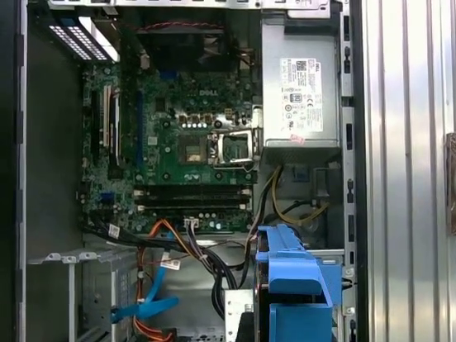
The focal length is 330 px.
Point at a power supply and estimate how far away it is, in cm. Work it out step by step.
Position in the image: (301, 50)
Opposite edges: (299, 36), (301, 145)
Size in pixels = √((301 − 299)² + (145 − 36)²) = 109 px
Physical size ≈ 11.5 cm
Distance from the camera = focal length × physical size ÷ size in pixels = 330 × 11.5 ÷ 109 = 34.8 cm
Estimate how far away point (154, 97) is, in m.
0.47
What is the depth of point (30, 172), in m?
0.34
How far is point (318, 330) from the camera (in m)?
0.11
